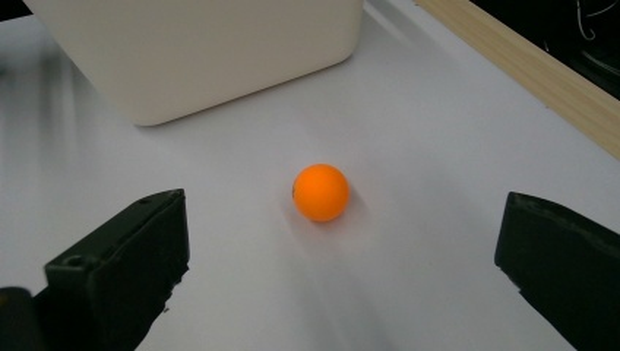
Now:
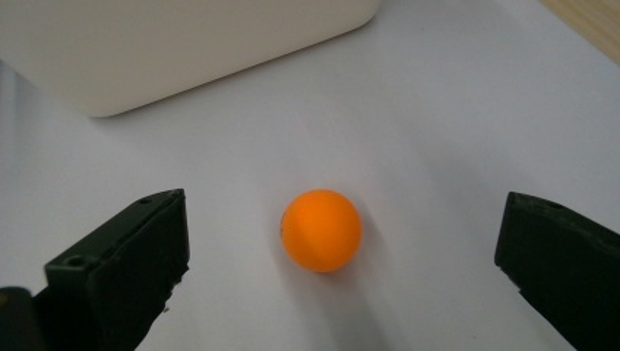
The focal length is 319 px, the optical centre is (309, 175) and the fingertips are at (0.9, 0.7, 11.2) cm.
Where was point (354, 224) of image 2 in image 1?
[344, 186]
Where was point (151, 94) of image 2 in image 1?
[188, 108]
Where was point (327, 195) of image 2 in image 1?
[324, 167]
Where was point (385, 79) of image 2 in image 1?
[363, 97]
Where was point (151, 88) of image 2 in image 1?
[189, 103]
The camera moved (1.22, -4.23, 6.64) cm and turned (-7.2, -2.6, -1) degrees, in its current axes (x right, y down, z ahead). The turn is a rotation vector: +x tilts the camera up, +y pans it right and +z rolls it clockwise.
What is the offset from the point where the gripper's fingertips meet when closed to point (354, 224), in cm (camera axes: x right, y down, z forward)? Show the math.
Match in image 1: (344, 186)
Lens distortion: small
Without the rotation = (344, 186) rotated by (7.2, 2.6, 1) degrees = (359, 147)
Disparity in y = 147 - 224 = -77 px
Pixels from centre = 147 - 175 = -28 px
Depth = (focal length * move down - pixels from centre * move ahead) / disparity = (319 * (-4.23) - (-28) * 6.64) / (-77) = (-1349.37 - (-185.92)) / (-77) = -1163.45 / (-77) = 15.1 cm
Right of the camera = (x - centre x) * depth / focal length = (354 - 309) * 15.1 / 319 = 2.1 cm
Down from the camera = (y - centre y) * depth / focal length = (224 - 175) * 15.1 / 319 = 2.3 cm
Offset = (right, down, depth) - fingertips = (2.1, 2.3, 15.1) - (0.9, 0.7, 11.2) = (1.2, 1.6, 3.9) cm
Would the fingertips close on that exact spot? no
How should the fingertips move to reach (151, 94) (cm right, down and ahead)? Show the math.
Match in image 1: (188, 108)
Lens distortion: small
Without the rotation = (188, 108) rotated by (7.2, 2.6, 1) degrees = (202, 64)
Disparity in x = 202 - 151 = 51 px
Pixels from centre = 202 - 309 = -107 px
Depth = (focal length * move right - pixels from centre * move ahead) / disparity = (319 * 1.22 - (-107) * 6.64) / 51 = (389.18 - (-710.48)) / 51 = 1099.66 / 51 = 21.6 cm
Right of the camera = (x - centre x) * depth / focal length = (151 - 309) * 21.6 / 319 = -10.7 cm
Down from the camera = (y - centre y) * depth / focal length = (94 - 175) * 21.6 / 319 = -5.5 cm
Offset = (right, down, depth) - fingertips = (-10.7, -5.5, 21.6) - (0.9, 0.7, 11.2) = (-11.6, -6.2, 10.4) cm
Would the fingertips close on that exact spot? no
